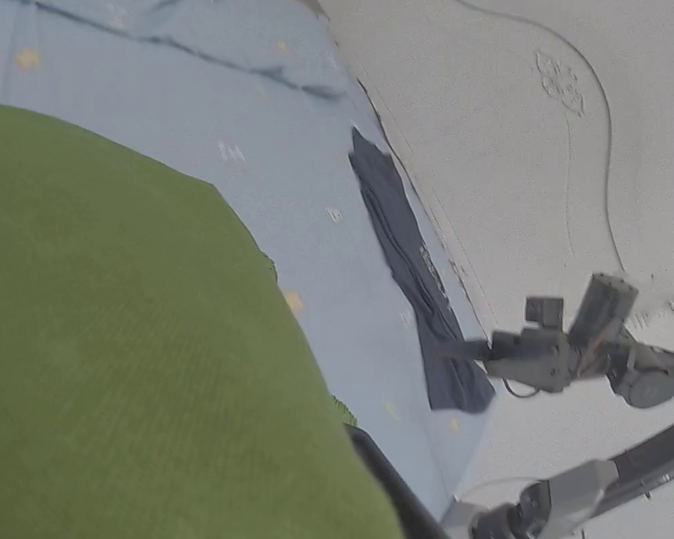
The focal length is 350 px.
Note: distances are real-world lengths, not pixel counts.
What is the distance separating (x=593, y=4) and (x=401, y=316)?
106.6 centimetres

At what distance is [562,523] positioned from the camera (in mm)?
388

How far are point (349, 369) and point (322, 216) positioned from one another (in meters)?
0.27

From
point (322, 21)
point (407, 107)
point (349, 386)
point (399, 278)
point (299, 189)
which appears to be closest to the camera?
point (349, 386)

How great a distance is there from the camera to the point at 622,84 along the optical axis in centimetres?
72.7

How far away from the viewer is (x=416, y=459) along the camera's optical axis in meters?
0.53

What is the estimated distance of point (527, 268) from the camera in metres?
0.96

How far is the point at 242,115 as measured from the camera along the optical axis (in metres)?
0.56

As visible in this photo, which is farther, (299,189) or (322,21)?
(322,21)

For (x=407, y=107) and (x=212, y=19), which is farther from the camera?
(x=407, y=107)

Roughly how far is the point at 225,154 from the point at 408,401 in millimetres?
500

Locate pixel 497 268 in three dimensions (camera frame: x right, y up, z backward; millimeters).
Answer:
(486, 0, -1011)

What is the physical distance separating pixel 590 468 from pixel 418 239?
0.65 meters

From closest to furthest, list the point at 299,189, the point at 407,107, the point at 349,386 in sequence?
the point at 349,386 → the point at 299,189 → the point at 407,107

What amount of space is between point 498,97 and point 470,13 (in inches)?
12.41

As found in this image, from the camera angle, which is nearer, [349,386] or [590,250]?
[349,386]

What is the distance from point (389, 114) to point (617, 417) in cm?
119.1

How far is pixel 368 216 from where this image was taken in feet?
2.48

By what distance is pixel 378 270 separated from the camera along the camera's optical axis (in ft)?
2.27

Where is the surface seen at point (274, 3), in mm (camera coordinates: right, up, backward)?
(-150, 660, -720)

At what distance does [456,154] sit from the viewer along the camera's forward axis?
1.04 metres

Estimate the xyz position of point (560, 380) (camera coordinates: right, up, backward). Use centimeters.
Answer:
(21.2, -10.7, -29.6)

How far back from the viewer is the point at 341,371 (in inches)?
19.23
